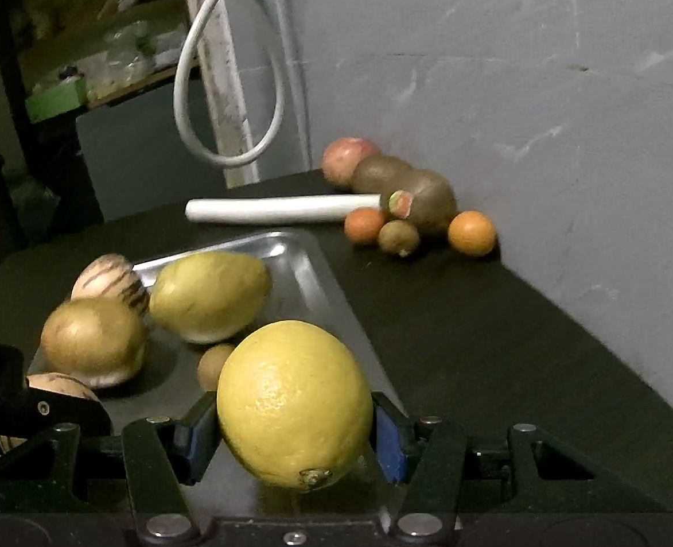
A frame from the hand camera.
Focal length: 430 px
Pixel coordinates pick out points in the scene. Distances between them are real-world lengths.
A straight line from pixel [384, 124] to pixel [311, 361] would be 0.366 m long.
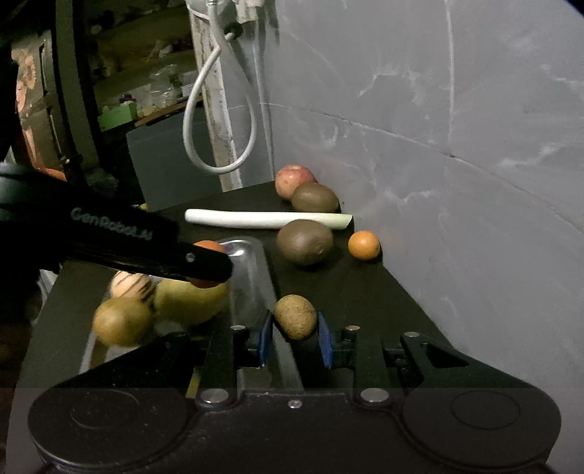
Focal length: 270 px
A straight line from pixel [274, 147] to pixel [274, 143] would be 0.011 m long.
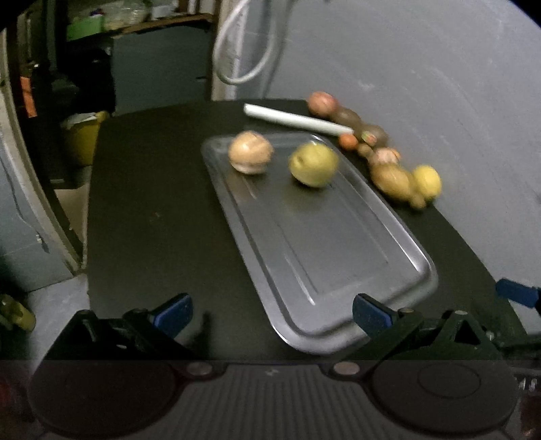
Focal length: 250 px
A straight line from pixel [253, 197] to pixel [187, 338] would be 0.171 m long.
